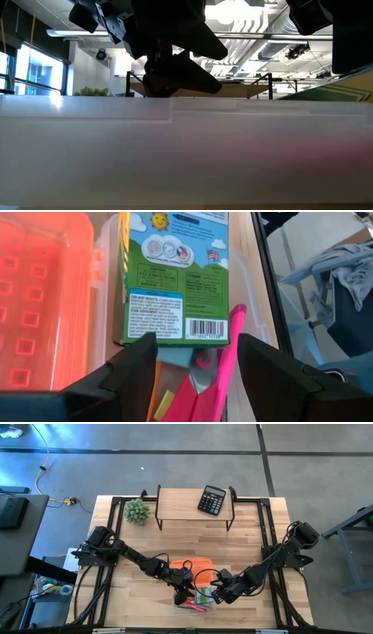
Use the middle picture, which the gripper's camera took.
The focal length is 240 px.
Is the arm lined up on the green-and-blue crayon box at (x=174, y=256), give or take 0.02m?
No
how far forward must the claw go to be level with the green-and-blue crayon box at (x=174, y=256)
2.3in
